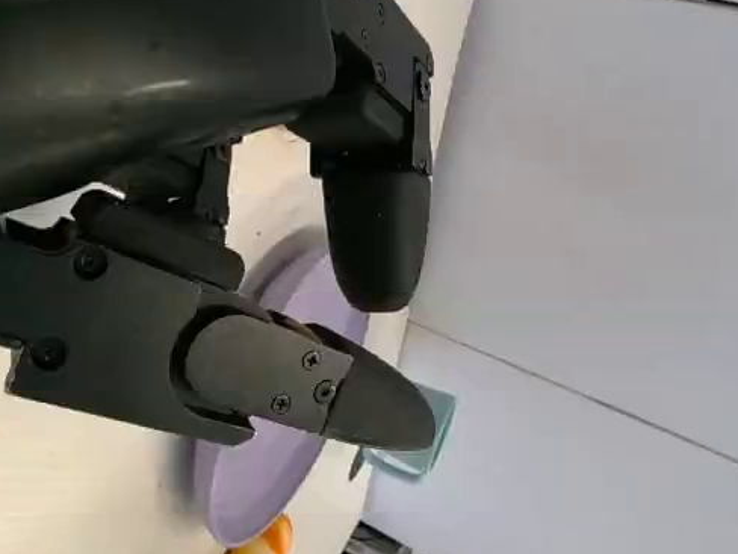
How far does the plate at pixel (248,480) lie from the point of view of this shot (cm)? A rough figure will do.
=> 41 cm
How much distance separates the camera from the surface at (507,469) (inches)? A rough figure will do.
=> 31 in
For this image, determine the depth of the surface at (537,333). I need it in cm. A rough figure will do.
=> 68 cm
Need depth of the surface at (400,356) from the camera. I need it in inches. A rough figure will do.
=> 32 in
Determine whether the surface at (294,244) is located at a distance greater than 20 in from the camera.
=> No
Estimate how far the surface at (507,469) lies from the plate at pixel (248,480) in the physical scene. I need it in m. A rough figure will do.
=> 0.47 m
